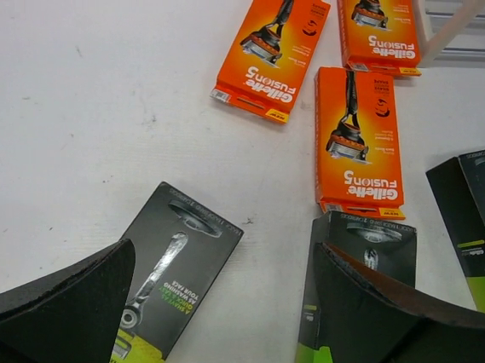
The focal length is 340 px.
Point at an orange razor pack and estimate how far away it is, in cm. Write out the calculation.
Pixel: (378, 40)
Edge pixels: (341, 37), (416, 37)
Size in pixels = 416 - 341 = 75 px
True size: about 10.2 cm
Depth = focal length * true size / size in pixels = 340 * 10.2 / 75 = 46.2 cm
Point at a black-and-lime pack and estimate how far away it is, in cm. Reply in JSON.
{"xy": [183, 243], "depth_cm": 31.8}
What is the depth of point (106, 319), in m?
0.117
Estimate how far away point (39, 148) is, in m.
0.381
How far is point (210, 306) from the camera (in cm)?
35.9
